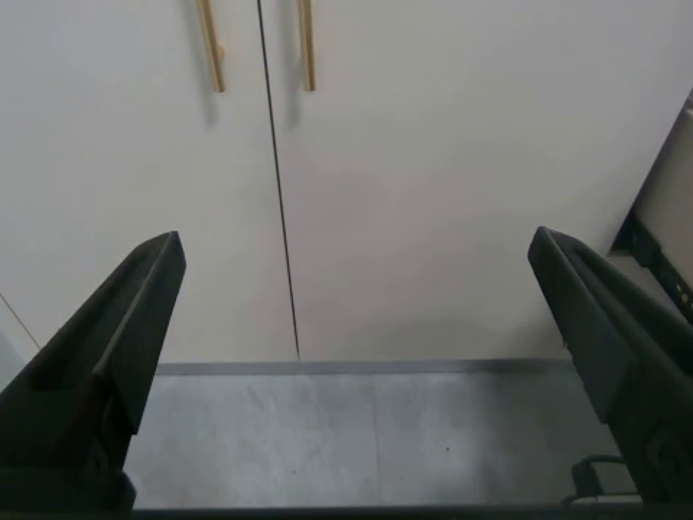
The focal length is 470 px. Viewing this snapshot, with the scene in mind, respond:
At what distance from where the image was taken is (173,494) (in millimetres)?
725

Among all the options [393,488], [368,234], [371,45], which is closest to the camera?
[371,45]

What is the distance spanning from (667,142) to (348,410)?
61.6 cm

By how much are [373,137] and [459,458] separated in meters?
0.561

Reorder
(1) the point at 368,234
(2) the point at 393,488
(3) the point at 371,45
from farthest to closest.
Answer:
(2) the point at 393,488 → (1) the point at 368,234 → (3) the point at 371,45

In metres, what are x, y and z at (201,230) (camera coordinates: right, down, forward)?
(-0.176, -0.036, 0.559)

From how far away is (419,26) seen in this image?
16.29 inches

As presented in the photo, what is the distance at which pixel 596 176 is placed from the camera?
0.540 metres

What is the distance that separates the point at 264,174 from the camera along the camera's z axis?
1.672ft

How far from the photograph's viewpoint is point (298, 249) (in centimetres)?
59.3

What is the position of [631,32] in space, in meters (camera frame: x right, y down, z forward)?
(0.256, -0.204, 0.430)

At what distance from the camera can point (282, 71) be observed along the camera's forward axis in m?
0.434

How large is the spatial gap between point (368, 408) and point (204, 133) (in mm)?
570

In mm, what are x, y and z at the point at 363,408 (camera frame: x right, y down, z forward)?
(28, 266, 839)

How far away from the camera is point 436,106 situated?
46.8cm

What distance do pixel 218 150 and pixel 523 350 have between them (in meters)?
0.585

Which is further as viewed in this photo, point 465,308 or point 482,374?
point 482,374

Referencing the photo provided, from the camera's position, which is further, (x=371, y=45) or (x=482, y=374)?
(x=482, y=374)

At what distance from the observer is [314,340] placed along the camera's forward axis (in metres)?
0.732

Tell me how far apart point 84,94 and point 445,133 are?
35.6 cm

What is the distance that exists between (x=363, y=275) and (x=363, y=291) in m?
0.033

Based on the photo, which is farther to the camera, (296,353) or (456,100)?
(296,353)

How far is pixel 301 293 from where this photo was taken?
65.2 centimetres
